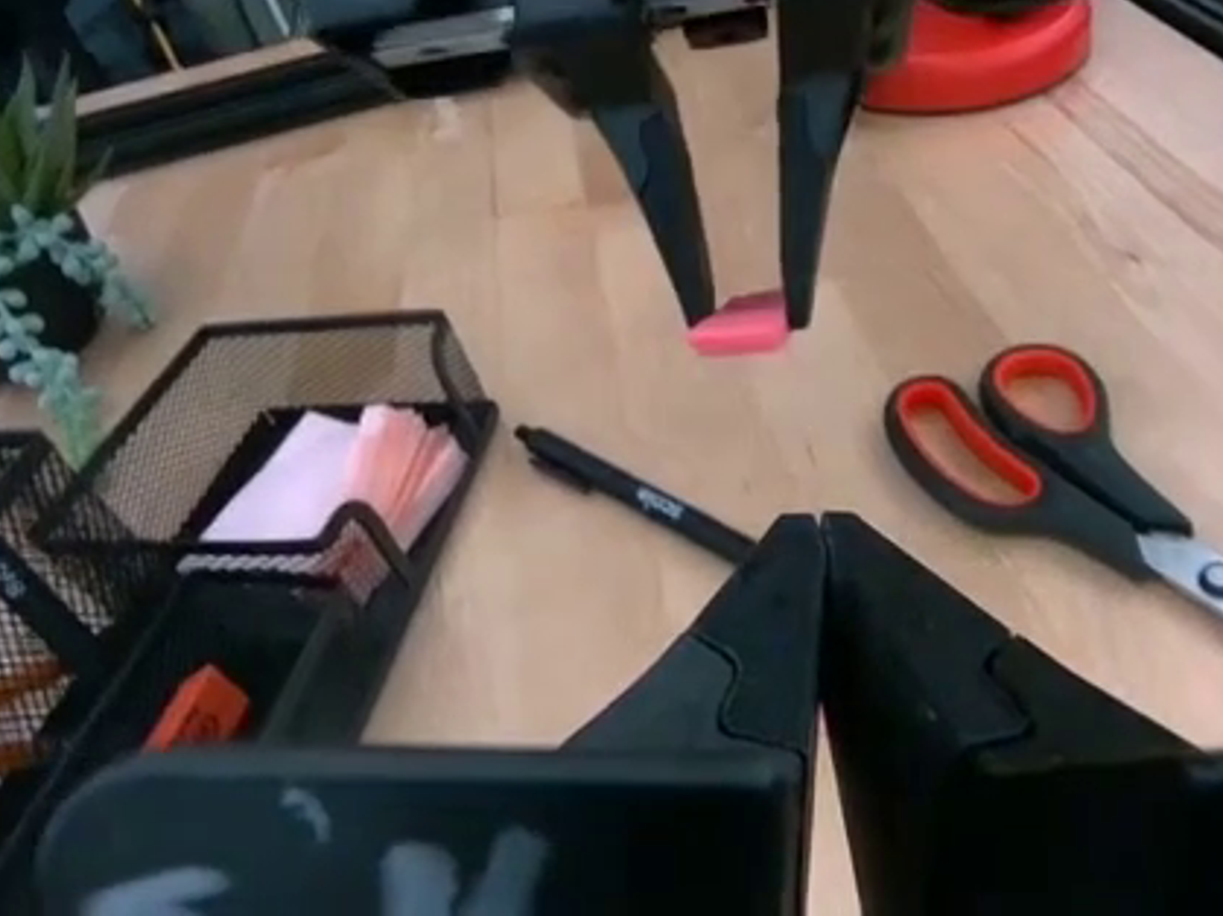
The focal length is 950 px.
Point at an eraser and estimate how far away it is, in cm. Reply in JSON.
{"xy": [742, 331], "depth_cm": 21.7}
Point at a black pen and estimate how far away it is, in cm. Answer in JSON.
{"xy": [593, 476], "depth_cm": 32.0}
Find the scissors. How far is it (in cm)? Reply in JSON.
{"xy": [1081, 503], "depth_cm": 27.6}
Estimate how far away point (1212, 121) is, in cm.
42.7
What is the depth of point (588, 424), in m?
0.352
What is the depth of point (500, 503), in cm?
33.0
